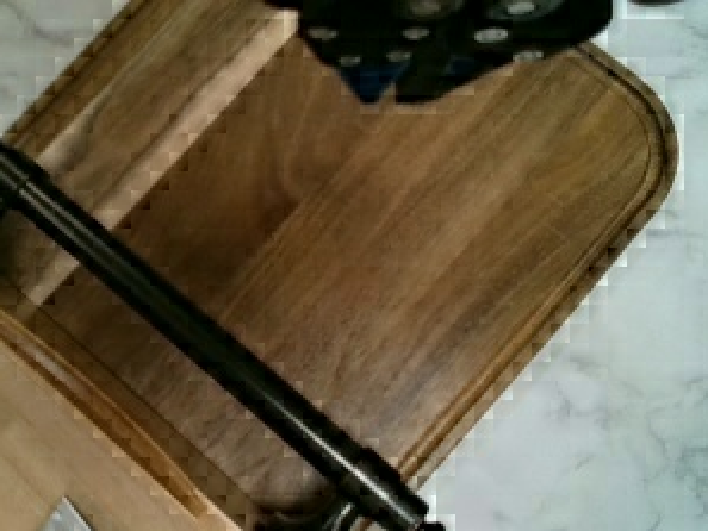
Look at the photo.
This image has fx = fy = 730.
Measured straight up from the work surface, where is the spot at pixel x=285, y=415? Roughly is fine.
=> It's 85 millimeters up.
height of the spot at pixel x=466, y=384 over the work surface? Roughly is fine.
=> It's 17 millimeters up.
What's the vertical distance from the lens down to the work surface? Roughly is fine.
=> The camera is at 422 millimeters.
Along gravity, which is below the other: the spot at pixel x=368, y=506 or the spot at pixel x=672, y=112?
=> It's the spot at pixel x=672, y=112.
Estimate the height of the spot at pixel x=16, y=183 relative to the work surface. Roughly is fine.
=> It's 86 millimeters up.
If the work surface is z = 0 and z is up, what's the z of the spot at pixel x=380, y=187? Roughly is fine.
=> Its height is 15 millimeters.
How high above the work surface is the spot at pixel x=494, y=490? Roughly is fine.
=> Its height is 0 millimeters.
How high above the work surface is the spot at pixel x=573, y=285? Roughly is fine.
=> Its height is 16 millimeters.
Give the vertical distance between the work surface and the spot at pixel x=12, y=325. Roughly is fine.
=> Its height is 107 millimeters.
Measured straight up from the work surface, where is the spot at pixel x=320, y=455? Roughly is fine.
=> Its height is 85 millimeters.
